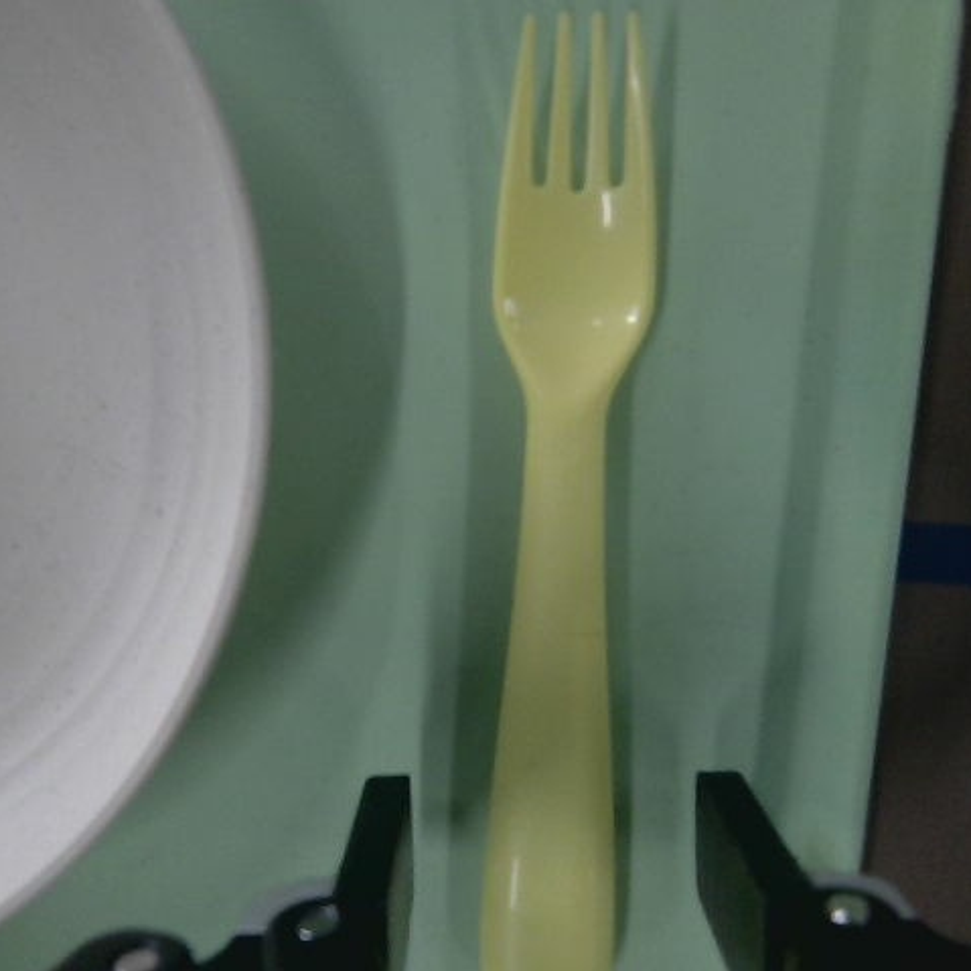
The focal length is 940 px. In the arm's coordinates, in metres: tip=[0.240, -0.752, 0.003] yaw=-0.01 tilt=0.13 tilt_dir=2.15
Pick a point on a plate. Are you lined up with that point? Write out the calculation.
Plate: pixel (47, 325)
Where the gripper would land: (552, 828)
Error right in the picture: about -0.082 m
Error up in the picture: about 0.087 m
Picture right, in the arm's axes = (cos(yaw), sin(yaw)) = (cos(-0.01), sin(-0.01)) = (1.000, -0.010)
Picture up, in the arm's axes = (-sin(yaw), cos(yaw)) = (0.010, 1.000)
Move = error right * picture right + error up * picture up = -0.082 * (1.000, -0.010) + 0.087 * (0.010, 1.000) = (-0.081, 0.088) m
New position = tip + move = (0.240, -0.752) + (-0.081, 0.088) = (0.159, -0.664) m
Distance to move = sqrt((-0.081)^2 + 0.088^2) = 0.120 m
Lined up (within 0.02 m)? 0.120 >= 0.02, so no
